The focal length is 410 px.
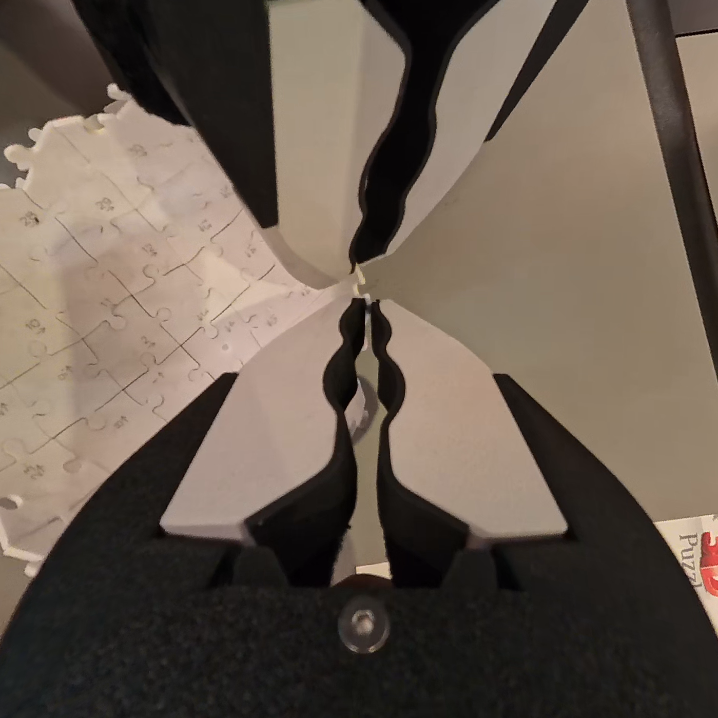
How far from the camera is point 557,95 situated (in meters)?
0.20

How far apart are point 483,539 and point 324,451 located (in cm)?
3.0

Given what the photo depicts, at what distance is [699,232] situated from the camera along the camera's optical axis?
21.5cm

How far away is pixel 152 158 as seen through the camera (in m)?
0.15

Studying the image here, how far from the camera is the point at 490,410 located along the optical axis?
0.278ft

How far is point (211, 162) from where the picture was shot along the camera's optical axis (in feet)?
0.52

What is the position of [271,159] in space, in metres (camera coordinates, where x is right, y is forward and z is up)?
(-0.015, 0.070, 0.035)

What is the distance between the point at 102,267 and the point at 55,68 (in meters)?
0.10

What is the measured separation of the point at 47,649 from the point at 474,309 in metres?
0.19

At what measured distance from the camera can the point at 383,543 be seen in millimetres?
198

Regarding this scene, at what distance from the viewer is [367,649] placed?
52 mm

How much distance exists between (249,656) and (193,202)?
15.9 centimetres

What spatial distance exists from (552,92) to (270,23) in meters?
0.21

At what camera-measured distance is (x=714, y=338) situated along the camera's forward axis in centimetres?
21.6

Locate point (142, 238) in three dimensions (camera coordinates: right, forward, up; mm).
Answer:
(-85, 162, 48)

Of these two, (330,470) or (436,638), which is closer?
(436,638)

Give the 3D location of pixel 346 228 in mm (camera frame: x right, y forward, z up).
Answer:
(-3, 101, 33)

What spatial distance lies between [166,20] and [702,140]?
281 mm

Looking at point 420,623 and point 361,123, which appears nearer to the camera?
point 420,623

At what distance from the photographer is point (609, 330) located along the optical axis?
0.21m
